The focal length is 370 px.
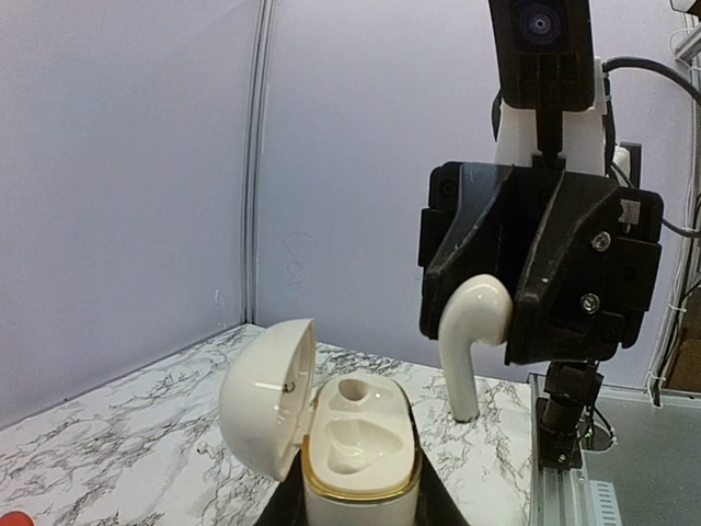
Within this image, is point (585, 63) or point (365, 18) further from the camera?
point (365, 18)

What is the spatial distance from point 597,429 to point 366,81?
0.84 metres

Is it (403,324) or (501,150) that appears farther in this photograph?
(403,324)

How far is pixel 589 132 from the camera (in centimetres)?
12.6

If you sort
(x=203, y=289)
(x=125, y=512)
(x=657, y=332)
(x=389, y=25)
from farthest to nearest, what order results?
(x=203, y=289) > (x=389, y=25) > (x=657, y=332) > (x=125, y=512)

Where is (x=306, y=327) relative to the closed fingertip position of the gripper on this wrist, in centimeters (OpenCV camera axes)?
(-1.5, -3.8, 0.5)

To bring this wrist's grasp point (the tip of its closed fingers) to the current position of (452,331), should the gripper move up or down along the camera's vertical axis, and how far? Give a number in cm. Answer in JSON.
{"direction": "up", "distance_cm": 4.1}

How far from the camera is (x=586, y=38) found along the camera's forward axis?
92 millimetres

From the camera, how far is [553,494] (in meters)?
0.37

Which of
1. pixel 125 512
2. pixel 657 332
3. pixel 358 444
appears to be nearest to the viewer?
pixel 358 444

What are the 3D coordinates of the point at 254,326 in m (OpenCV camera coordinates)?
(-0.264, 0.144, 0.922)

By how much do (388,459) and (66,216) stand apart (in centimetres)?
65.9

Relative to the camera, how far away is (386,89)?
0.75 m

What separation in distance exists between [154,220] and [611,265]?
763 mm

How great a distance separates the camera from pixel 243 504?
1.167ft

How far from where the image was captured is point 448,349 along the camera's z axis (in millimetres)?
73

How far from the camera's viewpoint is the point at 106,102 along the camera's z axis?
20.20 inches

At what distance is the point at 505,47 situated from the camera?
10.9 centimetres

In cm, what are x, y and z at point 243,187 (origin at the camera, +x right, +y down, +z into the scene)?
(-29.5, -21.4, 91.5)

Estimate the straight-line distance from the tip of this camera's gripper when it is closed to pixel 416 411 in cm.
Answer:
53.0

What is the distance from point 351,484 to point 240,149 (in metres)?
0.93

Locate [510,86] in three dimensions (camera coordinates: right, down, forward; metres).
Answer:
(0.057, -0.068, 0.117)

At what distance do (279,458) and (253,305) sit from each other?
956 millimetres

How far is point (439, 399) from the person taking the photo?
0.62m

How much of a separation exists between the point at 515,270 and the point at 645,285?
0.05 meters

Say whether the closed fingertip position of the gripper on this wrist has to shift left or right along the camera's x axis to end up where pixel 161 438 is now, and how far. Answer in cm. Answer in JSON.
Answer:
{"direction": "left", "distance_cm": 28.4}

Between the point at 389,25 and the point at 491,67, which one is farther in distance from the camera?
the point at 389,25
